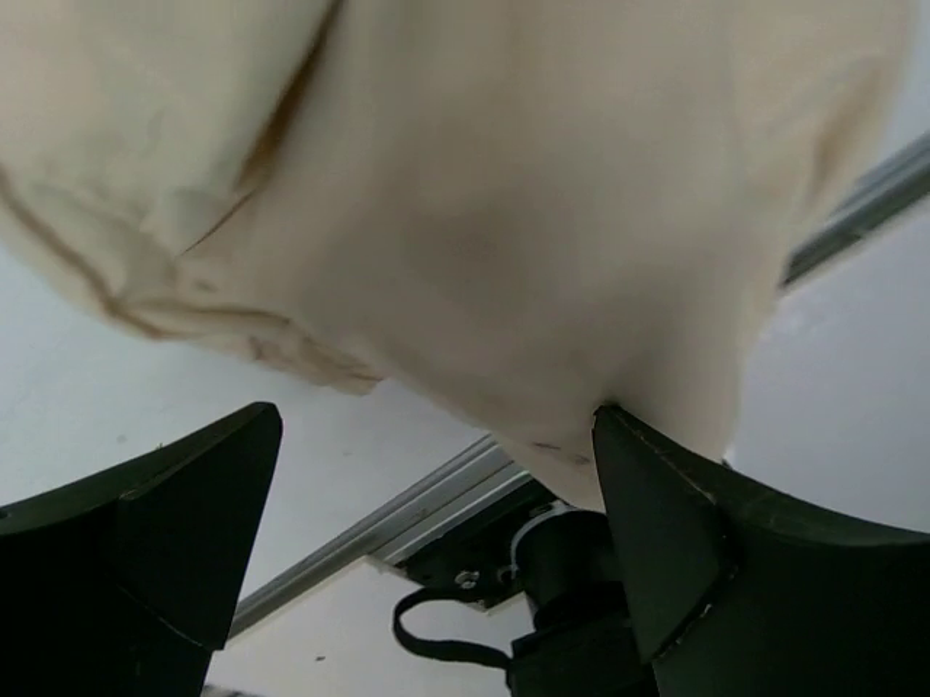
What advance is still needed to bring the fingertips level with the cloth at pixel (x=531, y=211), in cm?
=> about 2.6 cm
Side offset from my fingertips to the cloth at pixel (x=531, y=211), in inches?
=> 0.9 in to the right
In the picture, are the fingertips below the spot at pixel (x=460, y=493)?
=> no
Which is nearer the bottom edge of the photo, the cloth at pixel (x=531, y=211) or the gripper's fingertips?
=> the gripper's fingertips
